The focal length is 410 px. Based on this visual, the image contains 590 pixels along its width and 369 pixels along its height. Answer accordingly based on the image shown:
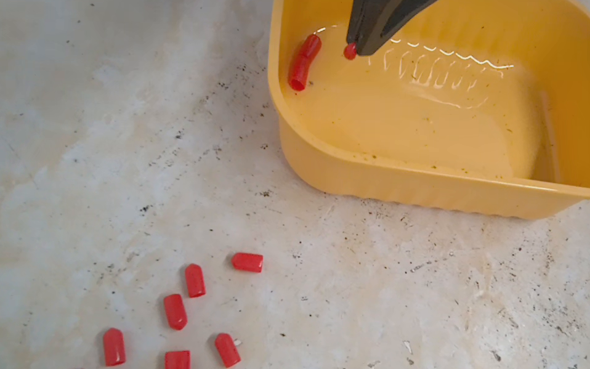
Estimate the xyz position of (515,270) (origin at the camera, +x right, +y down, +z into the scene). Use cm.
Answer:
(15.6, 5.7, 26.8)

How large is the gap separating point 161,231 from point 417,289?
0.161m

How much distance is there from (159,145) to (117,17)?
0.321 feet

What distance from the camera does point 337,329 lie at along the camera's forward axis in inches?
9.43

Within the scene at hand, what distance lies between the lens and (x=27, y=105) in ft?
0.923

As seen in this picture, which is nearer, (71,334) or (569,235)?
(71,334)

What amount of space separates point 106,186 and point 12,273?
6.2 cm

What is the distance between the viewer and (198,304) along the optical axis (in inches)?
9.40

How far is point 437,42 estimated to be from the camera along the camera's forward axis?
336mm

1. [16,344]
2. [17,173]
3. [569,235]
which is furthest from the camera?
[569,235]

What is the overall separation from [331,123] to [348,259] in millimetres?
94

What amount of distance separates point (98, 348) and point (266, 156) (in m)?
0.141

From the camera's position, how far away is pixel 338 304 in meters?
0.246

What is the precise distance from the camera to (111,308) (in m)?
0.234

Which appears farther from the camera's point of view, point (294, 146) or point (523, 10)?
point (523, 10)

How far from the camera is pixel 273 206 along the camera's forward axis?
26.9cm

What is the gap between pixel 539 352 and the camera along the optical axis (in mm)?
246

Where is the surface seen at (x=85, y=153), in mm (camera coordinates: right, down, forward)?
(-122, -15, 271)

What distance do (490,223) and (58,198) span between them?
27.6 centimetres

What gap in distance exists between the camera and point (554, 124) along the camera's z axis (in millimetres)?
319

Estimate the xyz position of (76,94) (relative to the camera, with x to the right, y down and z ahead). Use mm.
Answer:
(-132, -50, 288)

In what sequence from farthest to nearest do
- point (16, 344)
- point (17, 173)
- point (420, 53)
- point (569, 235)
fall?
1. point (420, 53)
2. point (569, 235)
3. point (17, 173)
4. point (16, 344)

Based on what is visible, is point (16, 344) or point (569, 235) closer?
point (16, 344)
